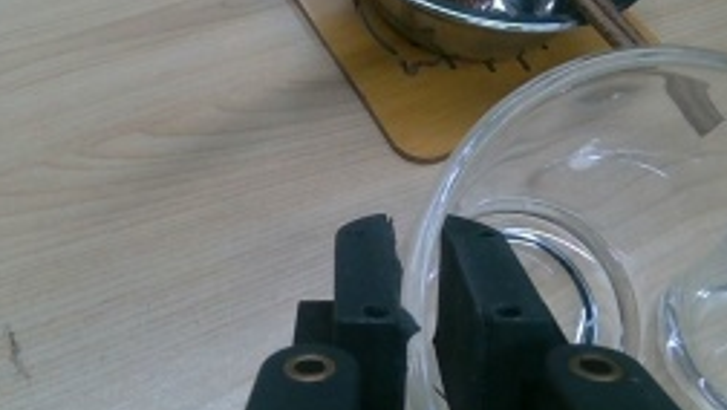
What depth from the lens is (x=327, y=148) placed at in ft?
0.791

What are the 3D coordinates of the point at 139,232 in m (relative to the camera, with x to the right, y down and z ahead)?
(-0.077, 0.010, 0.213)

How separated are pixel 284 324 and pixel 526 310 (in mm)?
134

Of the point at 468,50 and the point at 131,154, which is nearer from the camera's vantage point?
the point at 131,154

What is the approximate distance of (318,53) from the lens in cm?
26.5

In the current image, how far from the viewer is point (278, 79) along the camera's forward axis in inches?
10.07

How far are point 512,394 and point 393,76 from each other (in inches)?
7.72

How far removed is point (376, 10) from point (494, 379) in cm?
22.4

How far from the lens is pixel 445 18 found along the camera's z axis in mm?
222

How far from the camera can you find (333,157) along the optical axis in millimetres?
239

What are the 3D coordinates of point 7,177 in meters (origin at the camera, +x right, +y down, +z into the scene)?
(-0.125, -0.010, 0.217)

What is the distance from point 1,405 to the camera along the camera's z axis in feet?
0.587

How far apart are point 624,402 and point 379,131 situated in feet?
0.623

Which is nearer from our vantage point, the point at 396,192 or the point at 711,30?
the point at 396,192

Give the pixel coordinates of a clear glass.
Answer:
(633, 67)

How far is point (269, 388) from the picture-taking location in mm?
69

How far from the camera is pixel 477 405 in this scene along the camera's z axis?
0.262 feet

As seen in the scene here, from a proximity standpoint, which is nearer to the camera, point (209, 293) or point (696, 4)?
point (209, 293)
